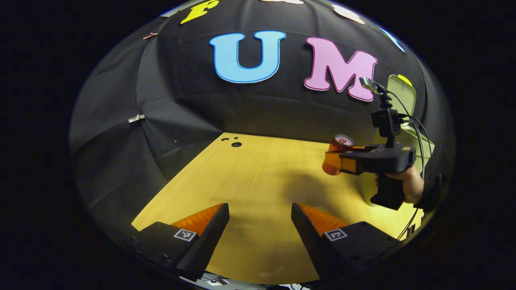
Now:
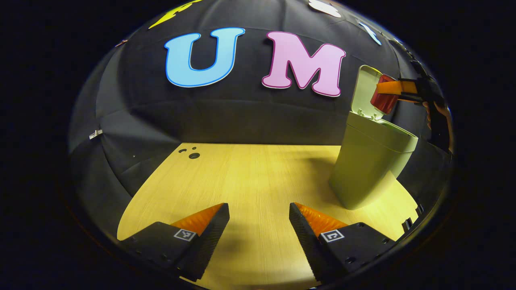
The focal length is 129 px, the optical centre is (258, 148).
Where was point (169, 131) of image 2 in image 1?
[213, 121]
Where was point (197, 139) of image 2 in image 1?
[239, 130]
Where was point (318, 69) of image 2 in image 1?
[353, 75]
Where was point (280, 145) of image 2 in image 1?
[315, 143]
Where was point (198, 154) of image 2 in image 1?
[240, 144]
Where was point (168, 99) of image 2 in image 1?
[215, 92]
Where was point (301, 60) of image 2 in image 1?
[338, 65]
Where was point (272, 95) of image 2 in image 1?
[312, 96]
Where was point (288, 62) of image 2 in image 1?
[327, 67]
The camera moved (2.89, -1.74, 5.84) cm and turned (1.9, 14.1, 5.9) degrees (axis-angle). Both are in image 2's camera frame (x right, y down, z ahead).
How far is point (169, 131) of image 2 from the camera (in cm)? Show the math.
Same point in image 1: (213, 121)
Lens distortion: too large to triangulate
Depth by eye ~ 54.1 cm
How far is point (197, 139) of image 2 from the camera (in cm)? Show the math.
Same point in image 1: (239, 130)
Lens distortion: too large to triangulate
Depth by eye ~ 60.8 cm
